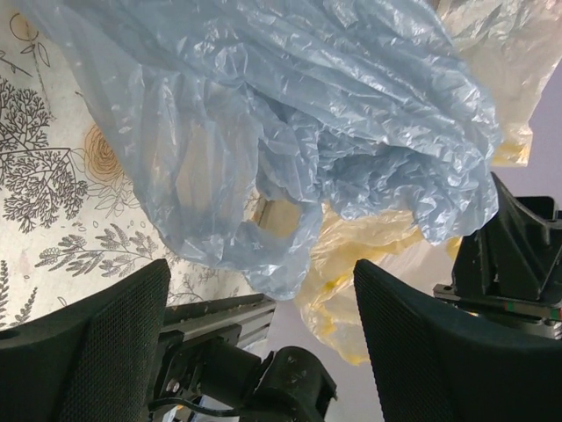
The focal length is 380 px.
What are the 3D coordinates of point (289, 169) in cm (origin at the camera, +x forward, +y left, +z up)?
(17.4, -0.4, 1.9)

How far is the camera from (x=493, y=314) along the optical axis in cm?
25.5

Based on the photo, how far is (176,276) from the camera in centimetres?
34.1

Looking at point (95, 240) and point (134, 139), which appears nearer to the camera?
point (134, 139)

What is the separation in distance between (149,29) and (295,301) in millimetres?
449

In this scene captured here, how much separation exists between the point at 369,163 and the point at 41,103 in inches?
6.32

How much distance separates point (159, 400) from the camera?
1.147ft

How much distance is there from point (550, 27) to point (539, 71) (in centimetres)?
4.0

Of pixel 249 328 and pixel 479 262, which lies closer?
pixel 479 262

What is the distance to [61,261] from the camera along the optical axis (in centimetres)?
20.9

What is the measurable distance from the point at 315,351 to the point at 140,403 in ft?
2.181

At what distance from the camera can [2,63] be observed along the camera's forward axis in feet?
0.499

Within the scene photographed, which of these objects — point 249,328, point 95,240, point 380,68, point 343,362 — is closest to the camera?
point 380,68

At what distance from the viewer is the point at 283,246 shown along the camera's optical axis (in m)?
0.168

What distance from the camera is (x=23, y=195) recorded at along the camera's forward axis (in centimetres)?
17.6

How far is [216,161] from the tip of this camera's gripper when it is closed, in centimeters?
4.3

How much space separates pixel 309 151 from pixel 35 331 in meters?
0.126

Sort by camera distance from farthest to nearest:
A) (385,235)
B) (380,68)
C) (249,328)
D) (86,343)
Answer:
(249,328), (385,235), (380,68), (86,343)

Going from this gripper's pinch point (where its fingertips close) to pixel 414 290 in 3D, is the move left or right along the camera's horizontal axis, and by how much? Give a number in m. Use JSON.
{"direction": "right", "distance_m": 0.046}

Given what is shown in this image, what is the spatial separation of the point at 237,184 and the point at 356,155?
75 mm

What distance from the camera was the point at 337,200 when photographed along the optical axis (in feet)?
0.652

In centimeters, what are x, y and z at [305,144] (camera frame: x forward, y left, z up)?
(17.0, -1.1, 3.0)

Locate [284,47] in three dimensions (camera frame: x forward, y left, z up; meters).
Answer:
(0.143, -0.001, 0.061)

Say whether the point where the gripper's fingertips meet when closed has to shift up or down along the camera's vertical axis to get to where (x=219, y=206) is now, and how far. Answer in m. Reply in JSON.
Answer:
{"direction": "up", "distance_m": 0.022}

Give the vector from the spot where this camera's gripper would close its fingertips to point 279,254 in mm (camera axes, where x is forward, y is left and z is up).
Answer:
(16, -7, 1)

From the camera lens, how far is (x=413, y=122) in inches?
6.84

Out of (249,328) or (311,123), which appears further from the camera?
(249,328)
